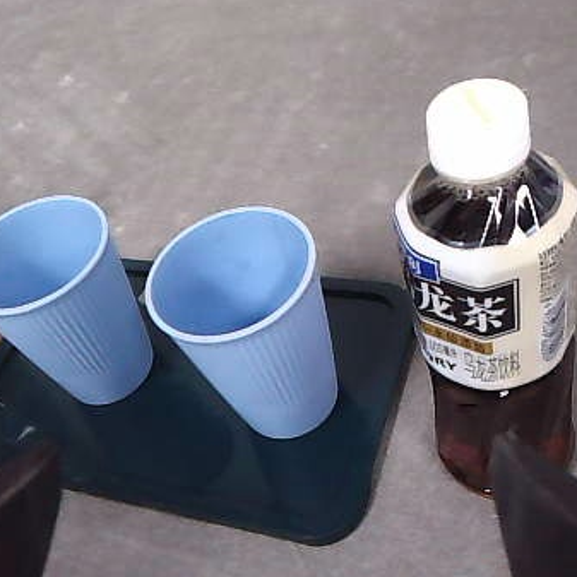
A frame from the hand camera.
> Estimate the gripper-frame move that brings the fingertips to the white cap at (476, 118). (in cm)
It's 6.0 centimetres to the right, 3.3 centimetres up and 13.0 centimetres forward in the gripper's frame.
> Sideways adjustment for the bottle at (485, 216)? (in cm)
It's 6.6 centimetres to the right.
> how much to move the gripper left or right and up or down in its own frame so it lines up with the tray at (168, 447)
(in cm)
The sideways and vertical offset from the gripper's axis to the tray at (168, 447) is 5.9 centimetres to the left and 16.8 centimetres down.
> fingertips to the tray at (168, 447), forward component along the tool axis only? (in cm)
Close to 25.6 centimetres.
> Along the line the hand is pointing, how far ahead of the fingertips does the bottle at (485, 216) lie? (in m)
Looks like 0.130 metres.
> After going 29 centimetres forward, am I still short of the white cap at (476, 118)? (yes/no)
no
